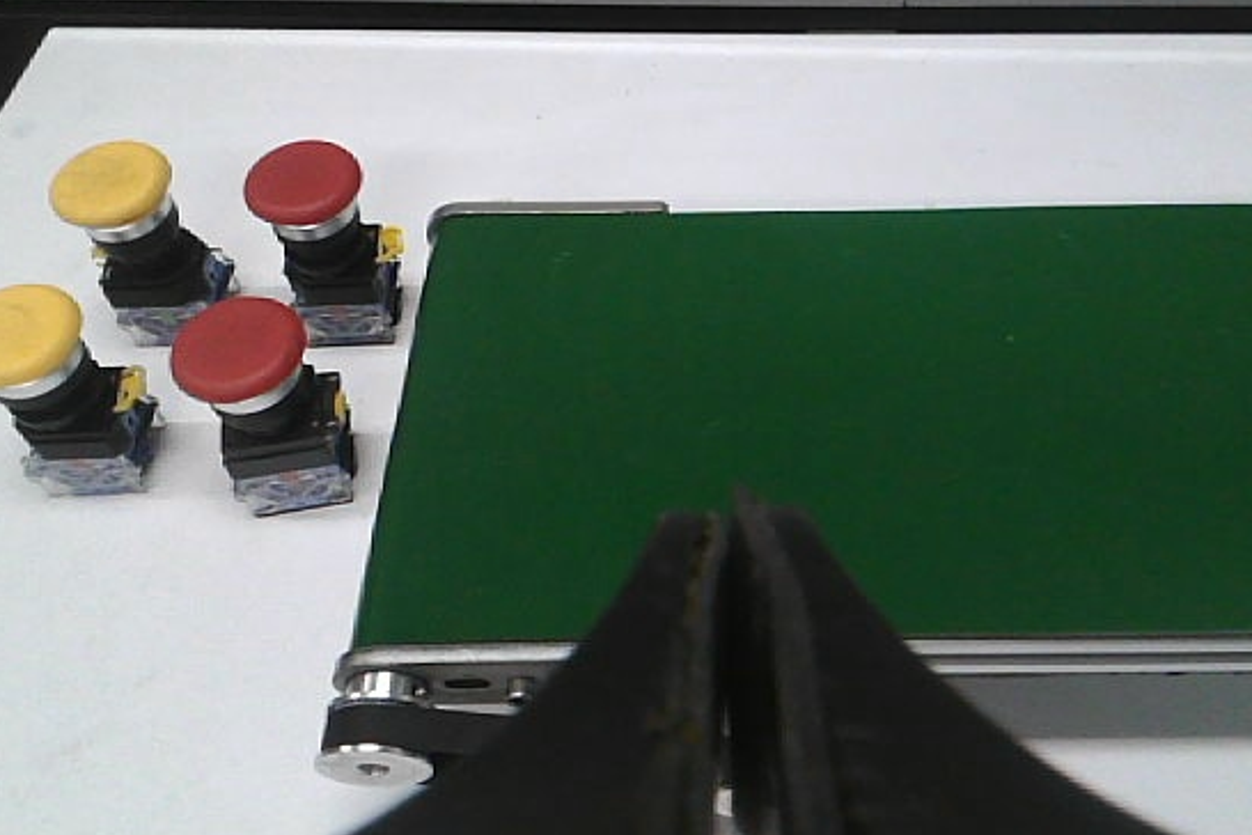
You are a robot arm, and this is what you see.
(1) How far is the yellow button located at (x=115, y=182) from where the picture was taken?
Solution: 14.6 inches
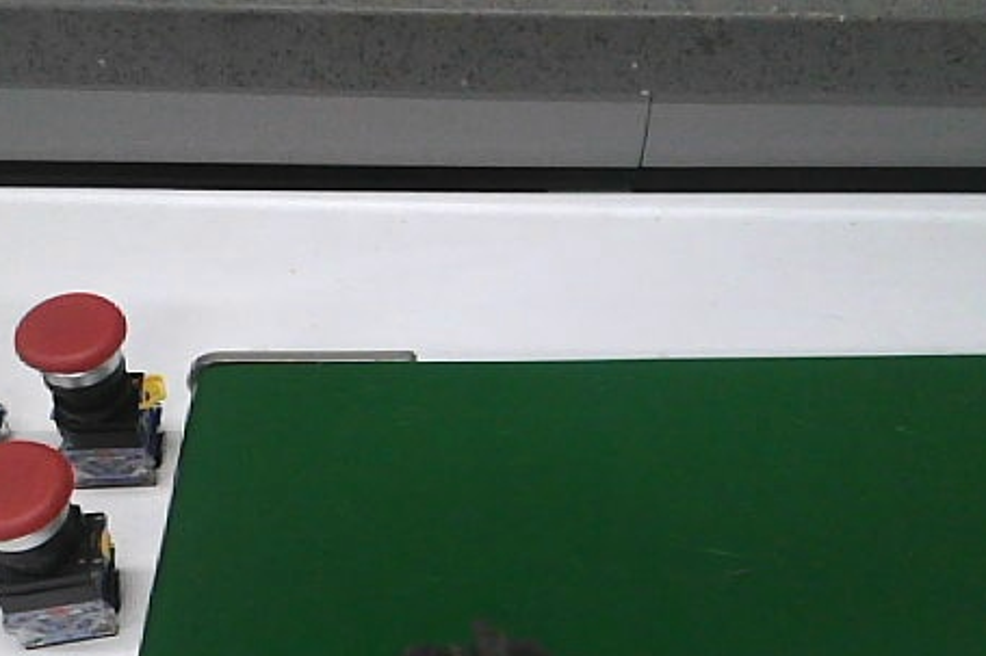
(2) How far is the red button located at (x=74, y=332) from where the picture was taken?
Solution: 14.7 inches
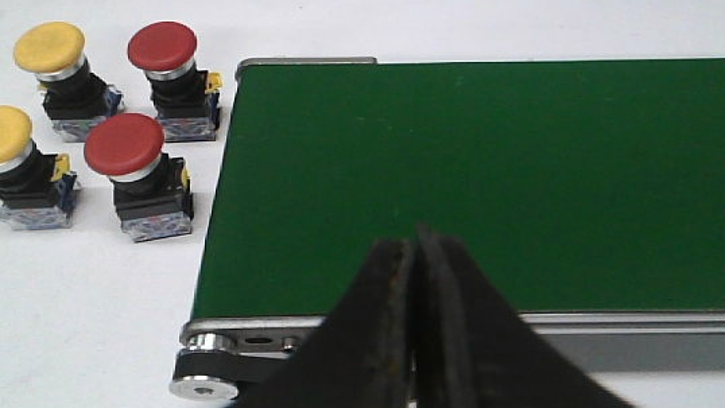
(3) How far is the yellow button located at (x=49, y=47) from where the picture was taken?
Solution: 14.6 inches
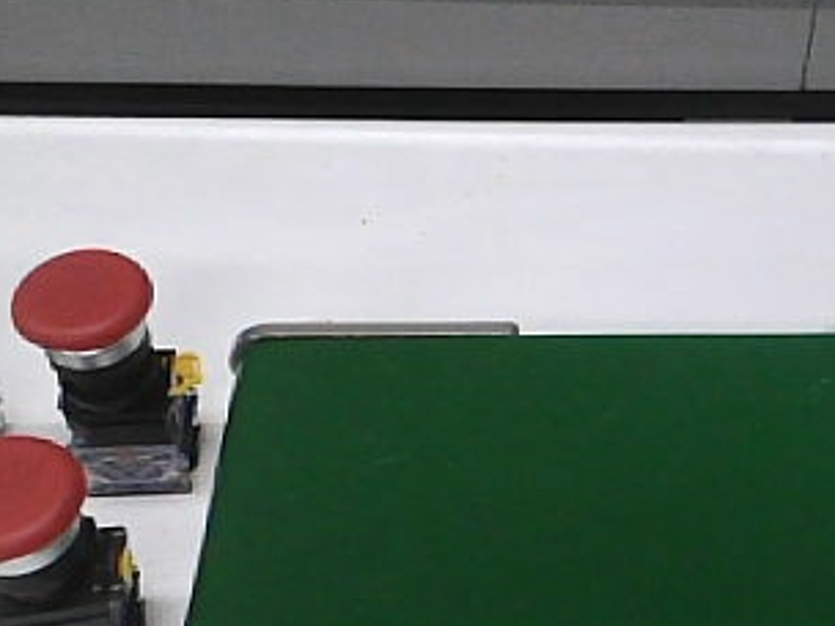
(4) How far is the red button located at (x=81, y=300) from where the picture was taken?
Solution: 14.7 inches
